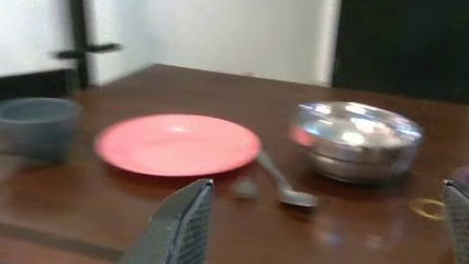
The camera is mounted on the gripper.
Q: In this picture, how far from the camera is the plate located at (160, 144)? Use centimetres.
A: Approximately 63.9 centimetres.
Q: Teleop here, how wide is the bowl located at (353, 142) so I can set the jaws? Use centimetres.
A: Approximately 16.3 centimetres.
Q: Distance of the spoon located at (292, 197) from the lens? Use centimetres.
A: Approximately 51.6 centimetres.
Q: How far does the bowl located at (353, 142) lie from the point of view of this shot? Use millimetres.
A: Approximately 556 millimetres.
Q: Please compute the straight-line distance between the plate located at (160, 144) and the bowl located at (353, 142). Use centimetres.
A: Approximately 27.4 centimetres.
